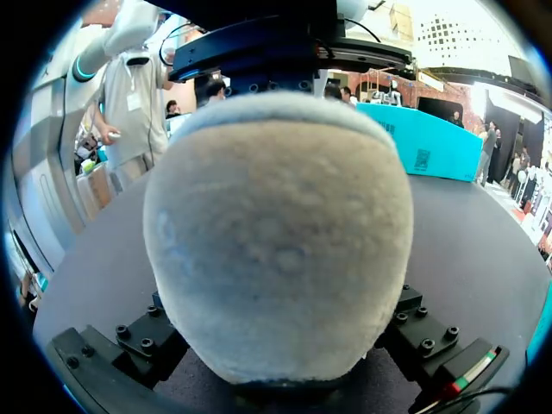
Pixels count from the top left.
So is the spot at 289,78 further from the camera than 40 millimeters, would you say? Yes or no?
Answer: Yes
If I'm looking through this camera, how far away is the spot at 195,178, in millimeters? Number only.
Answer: 40
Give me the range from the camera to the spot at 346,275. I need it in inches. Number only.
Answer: 1.6
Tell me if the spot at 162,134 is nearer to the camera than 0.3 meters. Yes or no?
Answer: No
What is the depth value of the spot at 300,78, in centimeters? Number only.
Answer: 7.3
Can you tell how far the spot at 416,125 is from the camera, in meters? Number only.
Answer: 0.265
